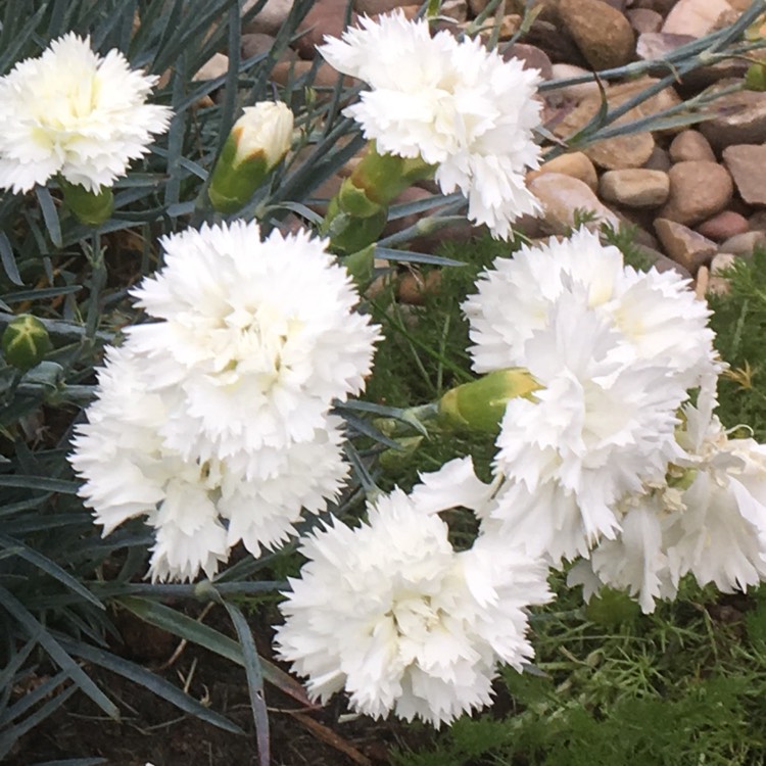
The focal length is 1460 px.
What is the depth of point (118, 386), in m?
0.251
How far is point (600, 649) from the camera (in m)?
0.408
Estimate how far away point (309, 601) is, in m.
0.255
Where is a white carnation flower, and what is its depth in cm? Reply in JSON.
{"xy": [192, 484], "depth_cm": 25.0}
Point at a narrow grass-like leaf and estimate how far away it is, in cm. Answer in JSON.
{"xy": [207, 641], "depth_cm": 33.0}
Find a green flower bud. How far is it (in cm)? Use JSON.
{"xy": [250, 154], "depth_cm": 27.8}
